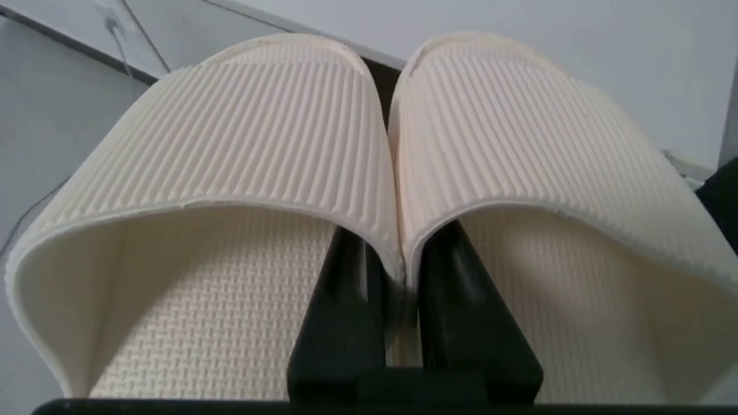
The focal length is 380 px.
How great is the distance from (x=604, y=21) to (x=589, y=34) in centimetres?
2.2

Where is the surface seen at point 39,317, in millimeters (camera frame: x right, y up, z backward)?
(-88, -30, -102)

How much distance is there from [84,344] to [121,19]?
1.400 metres

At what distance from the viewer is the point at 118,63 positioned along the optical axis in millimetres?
1468

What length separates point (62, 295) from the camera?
0.356 feet

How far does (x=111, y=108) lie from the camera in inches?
57.09

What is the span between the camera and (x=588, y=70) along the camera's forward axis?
32.5 centimetres

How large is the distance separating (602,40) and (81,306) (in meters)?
0.412

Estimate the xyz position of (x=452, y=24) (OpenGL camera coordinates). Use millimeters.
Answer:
(79, 167, -351)

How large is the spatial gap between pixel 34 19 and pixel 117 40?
598 millimetres

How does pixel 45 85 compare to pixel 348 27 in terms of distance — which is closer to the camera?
pixel 348 27

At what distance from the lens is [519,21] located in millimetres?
351

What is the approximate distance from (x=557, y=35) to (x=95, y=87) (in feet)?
5.673

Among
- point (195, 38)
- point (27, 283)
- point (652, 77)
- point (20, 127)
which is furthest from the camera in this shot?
point (20, 127)

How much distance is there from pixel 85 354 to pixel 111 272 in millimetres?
25

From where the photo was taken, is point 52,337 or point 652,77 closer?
point 52,337

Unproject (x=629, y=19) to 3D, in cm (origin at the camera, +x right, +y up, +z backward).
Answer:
(24.0, 17.1, -34.8)

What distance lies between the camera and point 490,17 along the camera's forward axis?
0.354 meters

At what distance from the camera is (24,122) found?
4.782ft

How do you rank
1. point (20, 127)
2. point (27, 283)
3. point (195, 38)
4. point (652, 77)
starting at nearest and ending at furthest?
point (27, 283) < point (652, 77) < point (195, 38) < point (20, 127)

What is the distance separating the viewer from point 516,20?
35.3 cm

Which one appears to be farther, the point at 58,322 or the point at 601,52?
the point at 601,52

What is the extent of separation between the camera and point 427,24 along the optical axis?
0.353m
